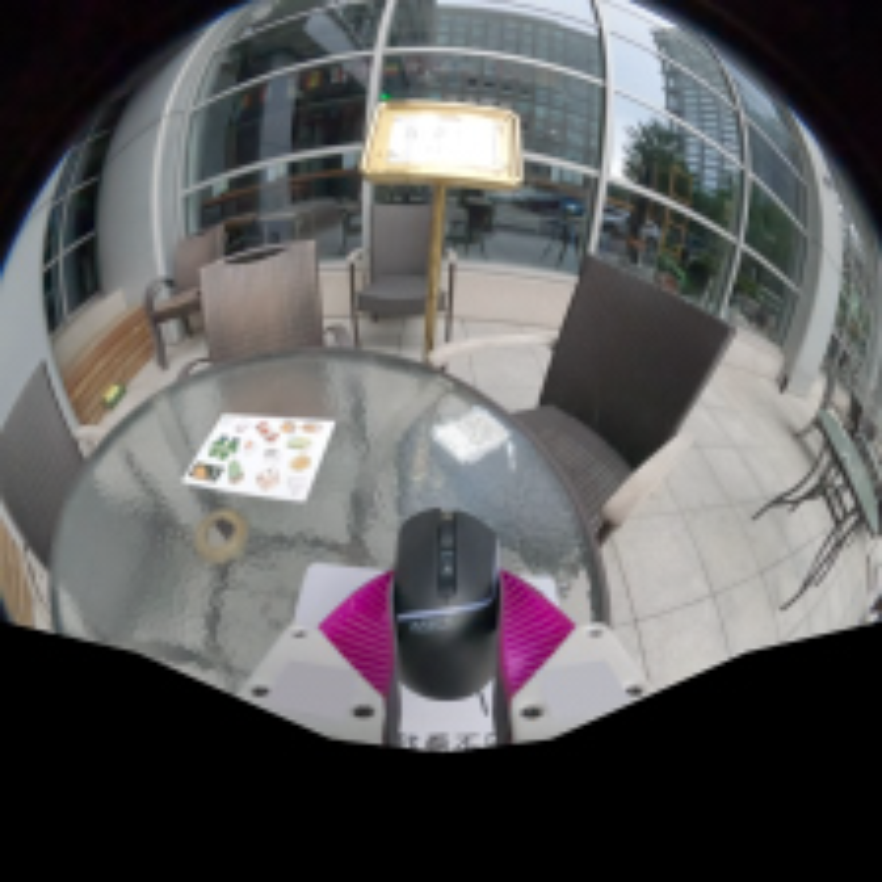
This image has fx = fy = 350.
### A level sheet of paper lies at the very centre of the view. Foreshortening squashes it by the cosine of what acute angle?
~47°.

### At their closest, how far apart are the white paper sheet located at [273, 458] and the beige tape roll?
~32 mm.

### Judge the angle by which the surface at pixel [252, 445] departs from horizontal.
~0°.

